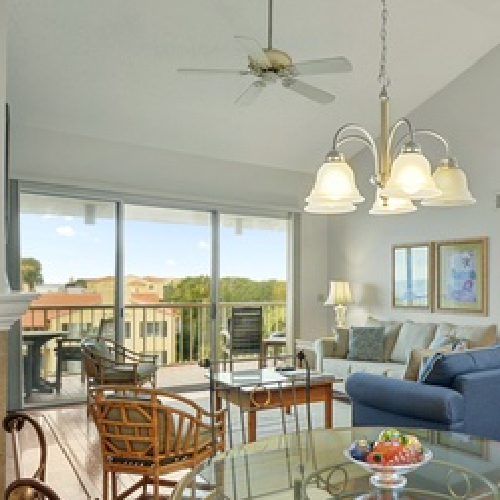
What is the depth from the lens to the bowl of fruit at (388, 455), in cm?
188.3
